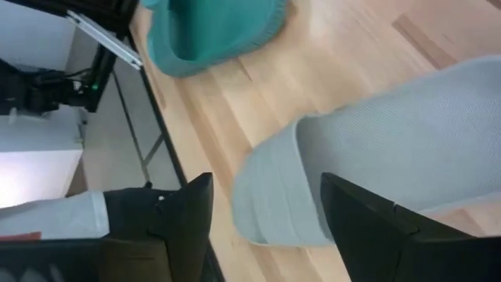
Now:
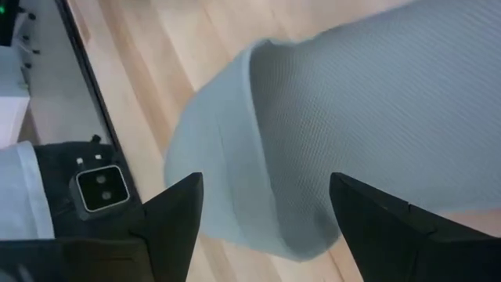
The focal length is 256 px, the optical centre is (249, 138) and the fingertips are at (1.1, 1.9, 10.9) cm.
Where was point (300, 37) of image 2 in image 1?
[324, 110]
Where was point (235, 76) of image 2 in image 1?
[286, 138]
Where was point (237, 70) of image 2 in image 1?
[288, 134]
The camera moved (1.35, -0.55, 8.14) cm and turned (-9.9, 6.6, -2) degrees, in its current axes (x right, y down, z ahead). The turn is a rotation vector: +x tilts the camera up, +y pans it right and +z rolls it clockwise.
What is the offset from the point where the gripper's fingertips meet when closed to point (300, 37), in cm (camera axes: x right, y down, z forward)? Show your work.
In image 1: (324, 110)
Lens distortion: small
Corrected for the turn = (324, 110) rotated by (9.9, -6.6, 2) degrees = (296, 67)
Shift in y = 67 - 37 = 30 px
Pixels from centre = 67 - 138 = -71 px
Depth = (focal length × move down - pixels from centre × move ahead) / shift = (256 × (-0.55) - (-71) × 8.14) / 30 = (-140.8 - (-577.94)) / 30 = 437.14 / 30 = 14.6 cm
Right of the camera = (x - centre x) × depth / focal length = (300 - 249) × 14.6 / 256 = 2.9 cm
Down from the camera = (y - centre y) × depth / focal length = (37 - 138) × 14.6 / 256 = -5.8 cm
From the fingertips = (right, down, depth) - fingertips = (2.9, -5.8, 14.6) - (1.1, 1.9, 10.9) = (1.8, -7.7, 3.7) cm
Between the fingers? no
